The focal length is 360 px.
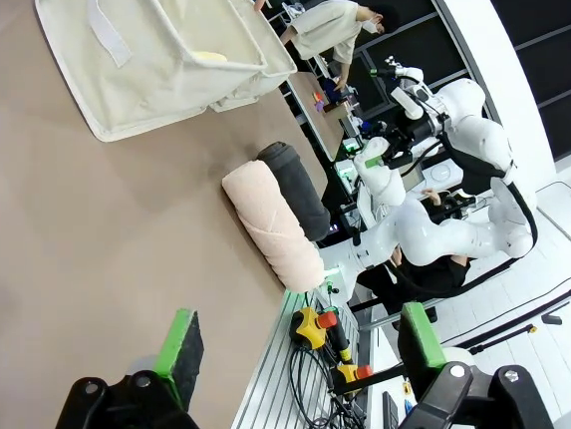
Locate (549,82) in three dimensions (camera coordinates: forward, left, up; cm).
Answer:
(340.8, -324.7, 163.9)

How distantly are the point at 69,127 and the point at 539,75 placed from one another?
190.49 inches

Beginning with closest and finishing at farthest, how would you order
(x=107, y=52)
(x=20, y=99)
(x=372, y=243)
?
(x=20, y=99)
(x=107, y=52)
(x=372, y=243)

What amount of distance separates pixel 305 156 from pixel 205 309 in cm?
74.6

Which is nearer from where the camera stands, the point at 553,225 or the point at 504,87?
the point at 553,225

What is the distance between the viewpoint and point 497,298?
286.2 centimetres

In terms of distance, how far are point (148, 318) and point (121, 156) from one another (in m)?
0.176

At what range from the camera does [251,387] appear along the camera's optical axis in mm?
608

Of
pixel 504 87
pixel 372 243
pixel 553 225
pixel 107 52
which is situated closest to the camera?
pixel 107 52

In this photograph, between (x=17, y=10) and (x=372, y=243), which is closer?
(x=17, y=10)

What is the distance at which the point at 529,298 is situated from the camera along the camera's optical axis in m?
2.612

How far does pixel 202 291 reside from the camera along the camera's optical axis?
0.393 m

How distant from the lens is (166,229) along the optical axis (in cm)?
38.2

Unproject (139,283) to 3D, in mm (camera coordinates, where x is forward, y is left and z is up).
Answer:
(314, 137, -64)

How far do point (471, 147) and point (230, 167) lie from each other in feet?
1.716

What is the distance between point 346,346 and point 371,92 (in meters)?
4.088

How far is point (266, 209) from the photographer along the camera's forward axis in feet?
1.700

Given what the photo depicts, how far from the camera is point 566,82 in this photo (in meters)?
3.315

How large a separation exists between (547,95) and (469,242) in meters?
4.041

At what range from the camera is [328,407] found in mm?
804

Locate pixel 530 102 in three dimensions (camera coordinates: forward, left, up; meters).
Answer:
(3.587, -3.008, 1.388)

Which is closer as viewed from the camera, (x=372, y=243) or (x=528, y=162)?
(x=372, y=243)

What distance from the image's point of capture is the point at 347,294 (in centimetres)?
108.8
